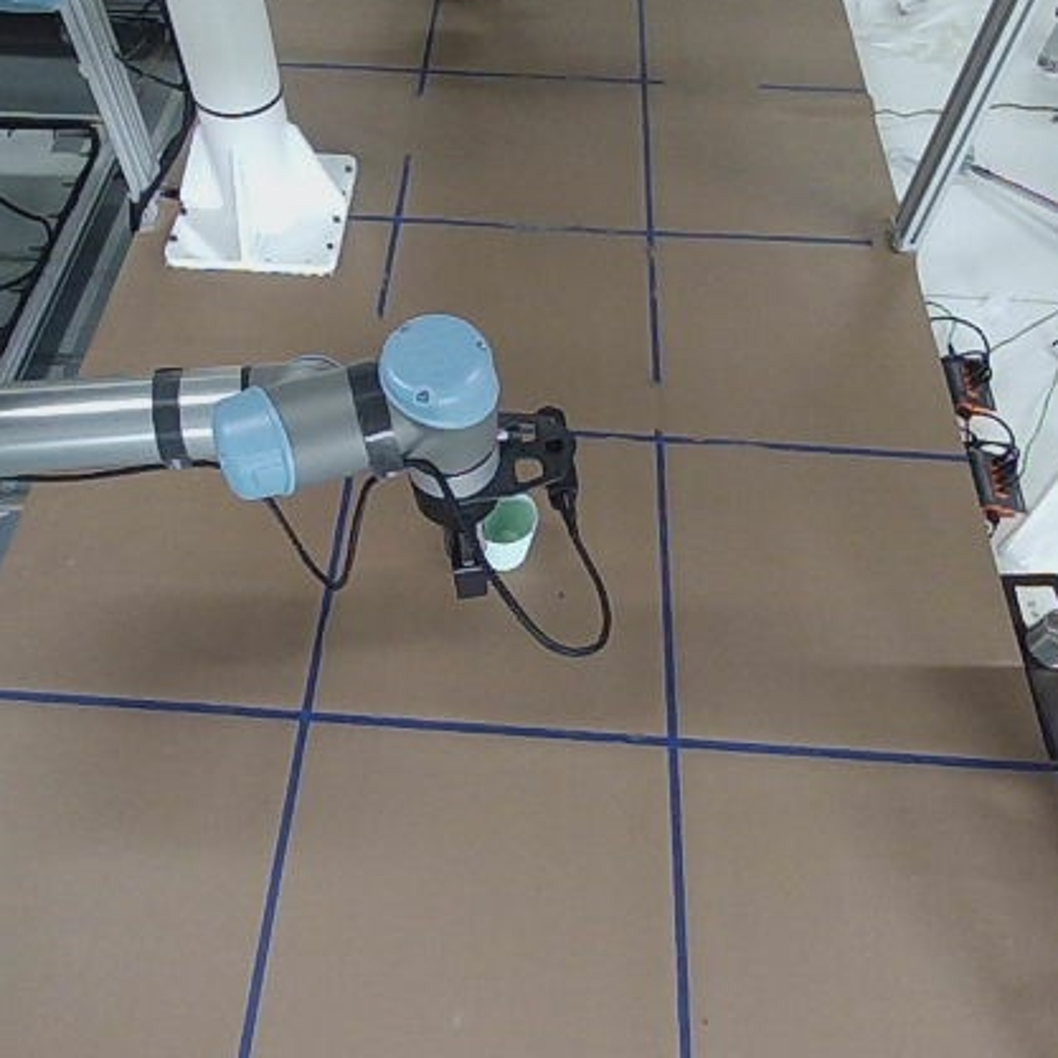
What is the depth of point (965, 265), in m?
1.577
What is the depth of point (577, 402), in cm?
127.1
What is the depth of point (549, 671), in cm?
104.9
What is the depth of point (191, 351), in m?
1.326
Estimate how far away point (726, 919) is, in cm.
91.0
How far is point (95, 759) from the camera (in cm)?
99.7
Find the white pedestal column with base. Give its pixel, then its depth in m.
(260, 196), 1.383 m
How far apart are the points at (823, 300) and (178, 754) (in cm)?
106.5
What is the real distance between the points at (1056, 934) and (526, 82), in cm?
146.9
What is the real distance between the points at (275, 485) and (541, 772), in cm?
51.5
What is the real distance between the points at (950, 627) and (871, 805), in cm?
24.2
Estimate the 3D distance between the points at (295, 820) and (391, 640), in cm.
21.7
